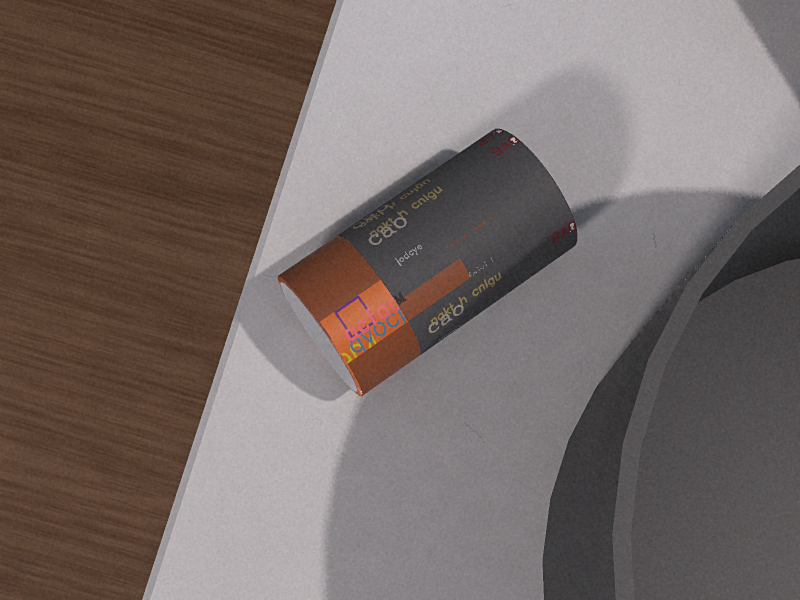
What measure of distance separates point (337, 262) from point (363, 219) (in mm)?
15

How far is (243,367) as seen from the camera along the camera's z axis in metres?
0.32

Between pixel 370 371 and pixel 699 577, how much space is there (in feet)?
0.29

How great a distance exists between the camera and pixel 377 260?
289mm

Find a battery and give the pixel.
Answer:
[430, 259]

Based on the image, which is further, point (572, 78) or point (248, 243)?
point (248, 243)

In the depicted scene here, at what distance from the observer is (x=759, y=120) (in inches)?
13.20

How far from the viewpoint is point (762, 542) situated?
12.09 inches

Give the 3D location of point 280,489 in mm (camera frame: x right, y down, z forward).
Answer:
(-28, 44, 309)

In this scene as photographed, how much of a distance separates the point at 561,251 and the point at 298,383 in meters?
0.07

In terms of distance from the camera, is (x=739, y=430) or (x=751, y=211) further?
(x=739, y=430)

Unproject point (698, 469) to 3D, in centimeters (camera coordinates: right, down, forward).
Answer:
(6.9, 3.9, 31.0)

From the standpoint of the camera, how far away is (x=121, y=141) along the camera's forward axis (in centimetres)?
120.4

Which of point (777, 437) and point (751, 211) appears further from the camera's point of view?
point (777, 437)

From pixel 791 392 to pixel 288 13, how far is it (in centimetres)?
98.6

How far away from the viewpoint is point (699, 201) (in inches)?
12.98

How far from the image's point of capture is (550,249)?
301 mm

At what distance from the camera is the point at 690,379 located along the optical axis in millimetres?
315
